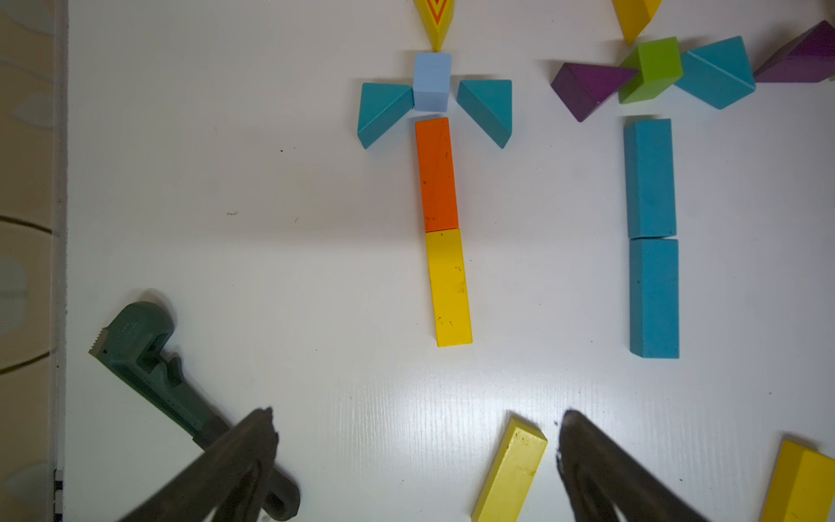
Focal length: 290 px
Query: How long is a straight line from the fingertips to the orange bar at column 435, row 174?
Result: About 7.6 inches
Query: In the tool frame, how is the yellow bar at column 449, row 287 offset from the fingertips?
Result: 1.0 inches to the right / 1.6 inches down / 5.7 inches forward
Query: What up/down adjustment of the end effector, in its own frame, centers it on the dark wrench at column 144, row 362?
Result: 3.9 inches down
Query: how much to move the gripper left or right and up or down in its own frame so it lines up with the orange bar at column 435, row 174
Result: 0.6 inches to the right / 1.5 inches up
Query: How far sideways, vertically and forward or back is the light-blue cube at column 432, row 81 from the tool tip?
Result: 0.5 inches to the right / 4.0 inches up / 8.1 inches forward
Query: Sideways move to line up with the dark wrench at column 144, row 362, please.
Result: 9.3 inches to the left
